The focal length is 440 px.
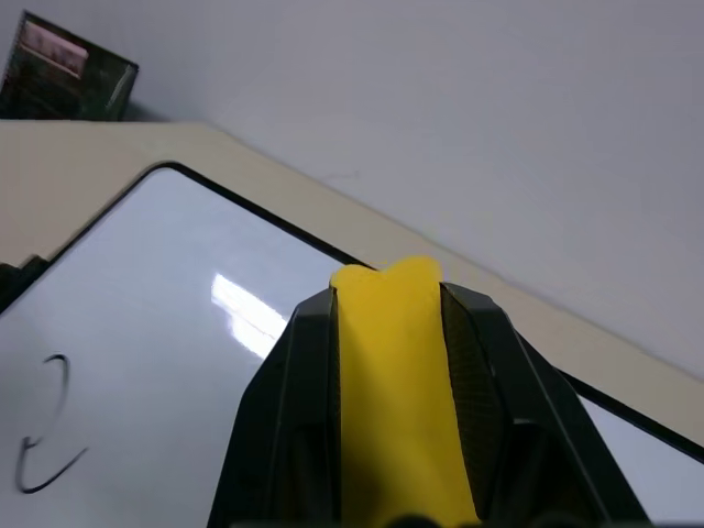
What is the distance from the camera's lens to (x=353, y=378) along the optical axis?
9.1cm

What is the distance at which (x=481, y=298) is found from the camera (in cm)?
9.0

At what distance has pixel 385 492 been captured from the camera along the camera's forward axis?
81mm

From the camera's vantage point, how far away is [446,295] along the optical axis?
0.315 ft

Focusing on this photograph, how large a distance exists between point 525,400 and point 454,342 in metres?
0.02

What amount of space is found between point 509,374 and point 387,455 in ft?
0.10

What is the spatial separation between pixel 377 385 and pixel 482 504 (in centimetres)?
3.0

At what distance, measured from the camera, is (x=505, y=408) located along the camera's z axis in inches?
2.47

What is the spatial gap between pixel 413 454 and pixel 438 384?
0.01 metres

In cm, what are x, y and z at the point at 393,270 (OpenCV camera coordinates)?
(1.1, 0.2, 10.4)

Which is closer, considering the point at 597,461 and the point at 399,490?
the point at 597,461

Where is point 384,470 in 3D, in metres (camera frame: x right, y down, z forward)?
(0.007, 0.040, 0.083)

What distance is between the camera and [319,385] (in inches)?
2.59

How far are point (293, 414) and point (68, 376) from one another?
15.2cm

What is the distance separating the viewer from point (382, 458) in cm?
8.4

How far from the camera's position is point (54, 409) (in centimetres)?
16.6

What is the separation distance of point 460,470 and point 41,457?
0.522 feet

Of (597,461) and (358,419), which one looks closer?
(597,461)

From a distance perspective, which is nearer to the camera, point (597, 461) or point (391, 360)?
point (597, 461)

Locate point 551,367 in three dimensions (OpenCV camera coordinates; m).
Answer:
(0.033, 0.017, 0.069)

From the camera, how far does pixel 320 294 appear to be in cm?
9.6
